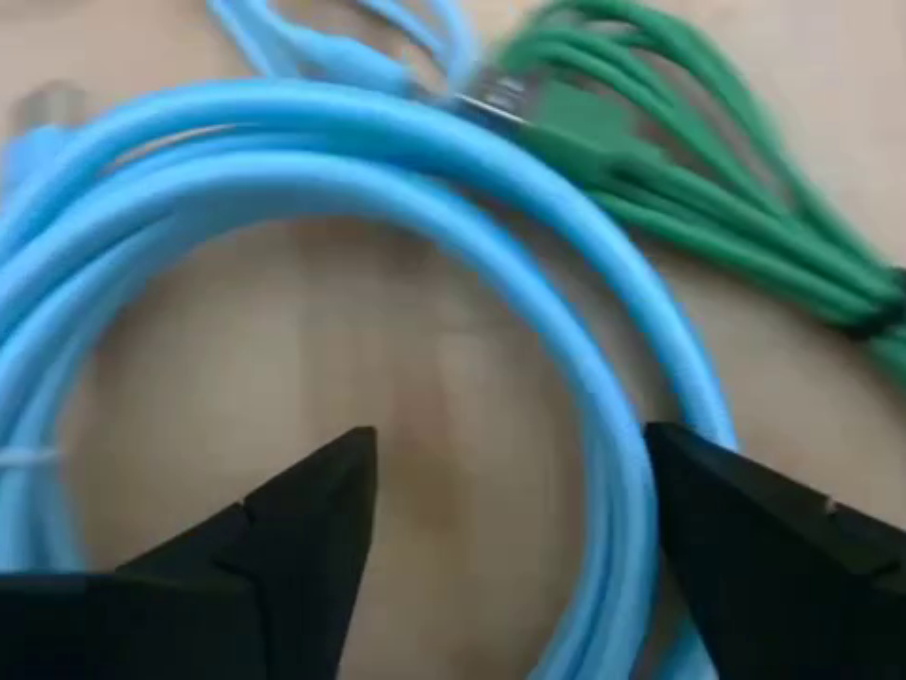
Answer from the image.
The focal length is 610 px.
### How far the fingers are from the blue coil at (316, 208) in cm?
5.3

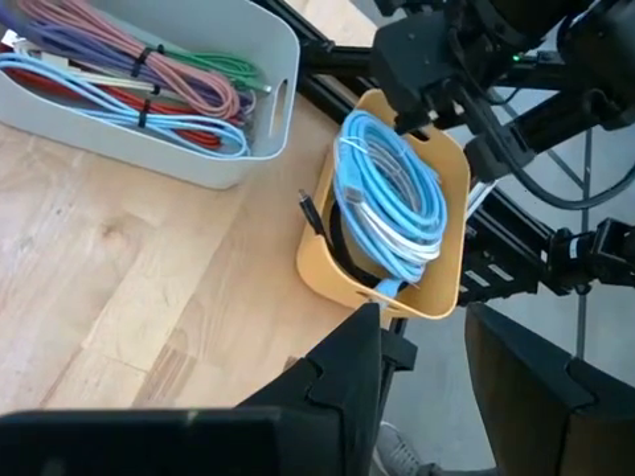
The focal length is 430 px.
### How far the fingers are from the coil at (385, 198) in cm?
25.4

